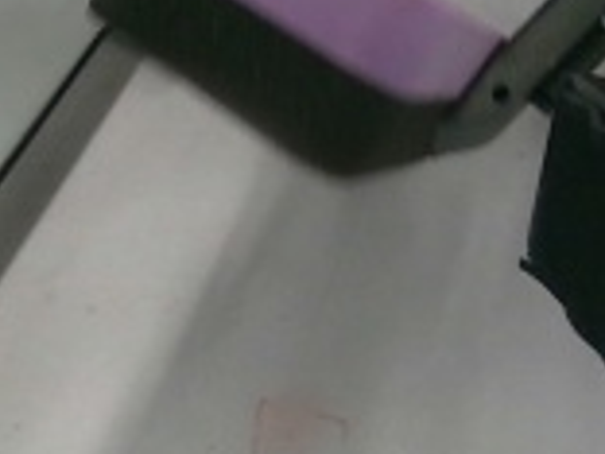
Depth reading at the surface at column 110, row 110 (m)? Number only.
0.251
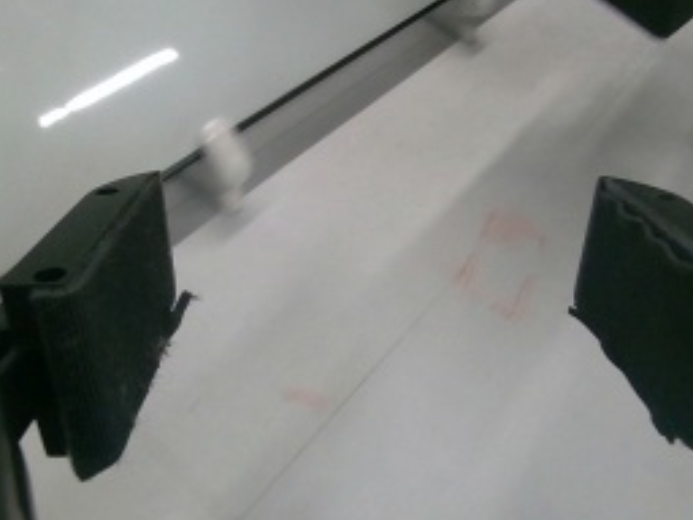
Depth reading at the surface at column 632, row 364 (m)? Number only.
0.094
